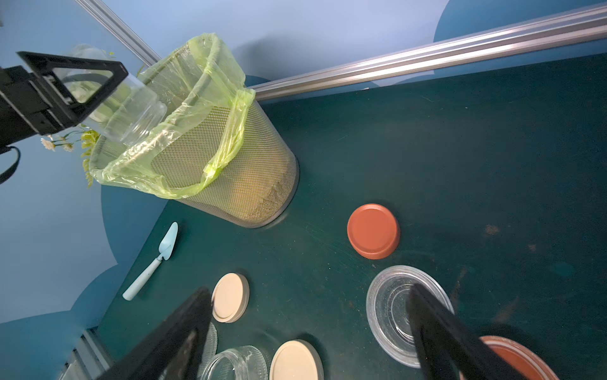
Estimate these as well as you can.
### In the camera's view, would moving the gripper a little to the left bring it sideways nearer to the lid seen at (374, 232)?
no

### If a tool sits on the right side of the lid in the camera's view and pushes it sideways, will the lid move away from the gripper?
no

